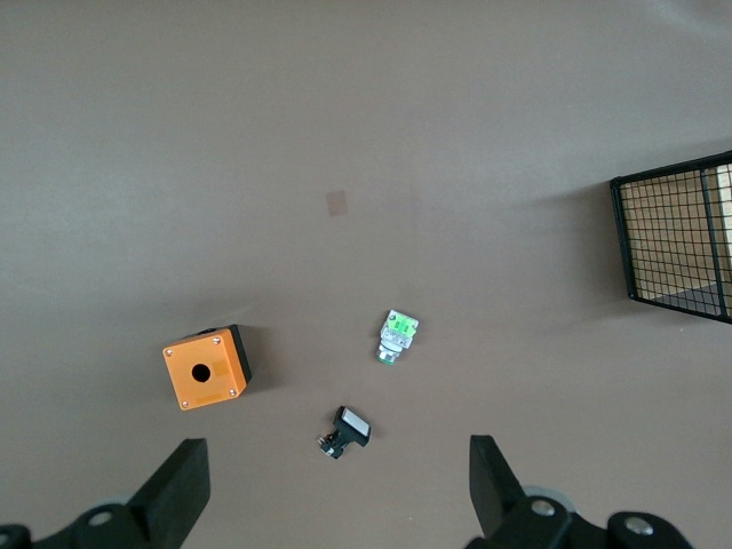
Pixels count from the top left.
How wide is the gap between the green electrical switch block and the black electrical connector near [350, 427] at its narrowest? roughly 0.078 m
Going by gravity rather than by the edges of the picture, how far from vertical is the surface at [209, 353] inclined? roughly 89 degrees
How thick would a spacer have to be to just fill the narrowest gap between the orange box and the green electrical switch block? roughly 0.160 m
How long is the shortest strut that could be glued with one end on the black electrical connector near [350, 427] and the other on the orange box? roughly 0.115 m
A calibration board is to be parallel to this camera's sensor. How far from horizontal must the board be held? roughly 6 degrees
